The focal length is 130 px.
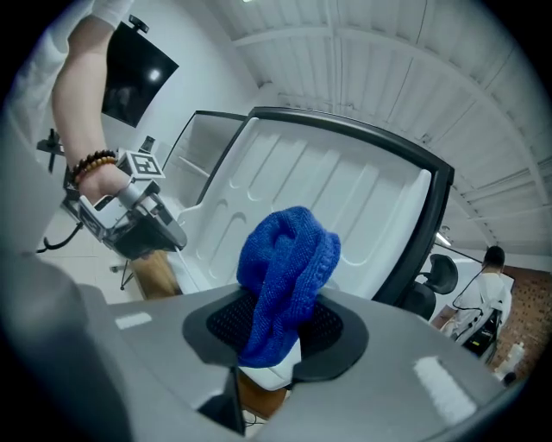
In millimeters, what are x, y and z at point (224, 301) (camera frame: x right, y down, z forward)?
(-32, 50, 68)

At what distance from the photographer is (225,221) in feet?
0.826

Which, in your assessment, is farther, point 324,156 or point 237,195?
point 237,195

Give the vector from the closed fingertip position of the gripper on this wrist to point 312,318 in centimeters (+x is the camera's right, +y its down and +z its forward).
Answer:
(3.1, 1.5, -3.1)

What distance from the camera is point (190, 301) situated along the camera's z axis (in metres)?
0.060

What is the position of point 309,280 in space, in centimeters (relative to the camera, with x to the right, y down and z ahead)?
(1.9, 3.8, 7.4)

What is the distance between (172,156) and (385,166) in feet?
2.326

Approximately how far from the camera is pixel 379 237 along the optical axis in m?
0.139

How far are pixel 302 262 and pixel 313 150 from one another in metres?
0.185

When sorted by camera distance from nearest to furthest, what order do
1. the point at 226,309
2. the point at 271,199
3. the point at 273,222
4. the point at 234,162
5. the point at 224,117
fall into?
the point at 226,309
the point at 273,222
the point at 271,199
the point at 234,162
the point at 224,117

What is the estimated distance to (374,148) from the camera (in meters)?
0.153

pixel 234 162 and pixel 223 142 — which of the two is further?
pixel 223 142

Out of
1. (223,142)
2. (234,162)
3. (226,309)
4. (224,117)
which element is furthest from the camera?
(223,142)

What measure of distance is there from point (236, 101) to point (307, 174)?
2.385m

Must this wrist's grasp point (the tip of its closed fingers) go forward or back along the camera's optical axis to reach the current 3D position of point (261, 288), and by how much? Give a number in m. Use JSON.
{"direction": "back", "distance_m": 0.023}

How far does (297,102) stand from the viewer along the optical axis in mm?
1999

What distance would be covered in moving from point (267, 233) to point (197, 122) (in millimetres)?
660

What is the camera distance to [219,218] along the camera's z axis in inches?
10.23

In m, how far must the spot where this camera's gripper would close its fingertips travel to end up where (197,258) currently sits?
0.252

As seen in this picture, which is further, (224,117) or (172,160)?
(172,160)

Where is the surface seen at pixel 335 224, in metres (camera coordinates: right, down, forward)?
(0.078, 0.007, 0.167)

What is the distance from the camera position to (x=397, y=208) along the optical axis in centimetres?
13.3

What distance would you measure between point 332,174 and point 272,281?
166mm

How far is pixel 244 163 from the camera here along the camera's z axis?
9.98 inches

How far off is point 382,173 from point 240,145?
0.866ft

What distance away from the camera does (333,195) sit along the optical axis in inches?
6.82

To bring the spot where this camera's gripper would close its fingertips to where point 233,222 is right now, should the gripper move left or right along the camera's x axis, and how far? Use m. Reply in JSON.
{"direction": "left", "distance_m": 0.078}
